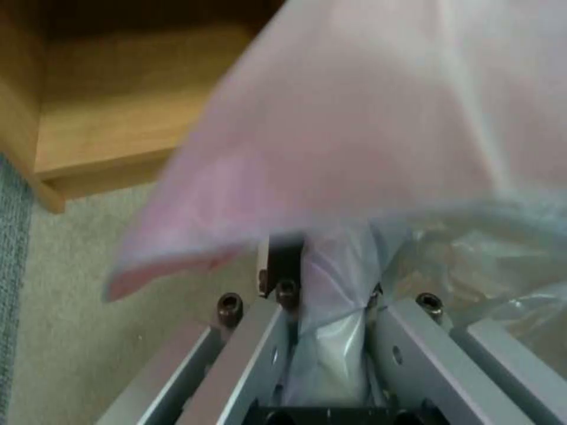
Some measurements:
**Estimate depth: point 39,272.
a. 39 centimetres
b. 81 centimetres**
a

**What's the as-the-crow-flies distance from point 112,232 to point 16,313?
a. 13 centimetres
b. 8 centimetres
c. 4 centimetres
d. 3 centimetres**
a

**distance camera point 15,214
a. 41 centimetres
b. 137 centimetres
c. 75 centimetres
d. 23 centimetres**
a

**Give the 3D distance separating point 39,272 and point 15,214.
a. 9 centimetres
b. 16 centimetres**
a

